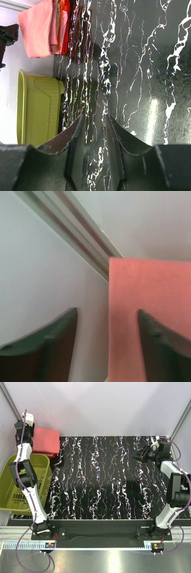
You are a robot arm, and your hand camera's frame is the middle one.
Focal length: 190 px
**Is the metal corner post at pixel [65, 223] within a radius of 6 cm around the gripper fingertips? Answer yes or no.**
no

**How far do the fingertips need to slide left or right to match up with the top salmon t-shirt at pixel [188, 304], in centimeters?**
right by 7.0

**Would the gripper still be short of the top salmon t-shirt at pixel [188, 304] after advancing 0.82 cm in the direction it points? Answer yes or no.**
yes

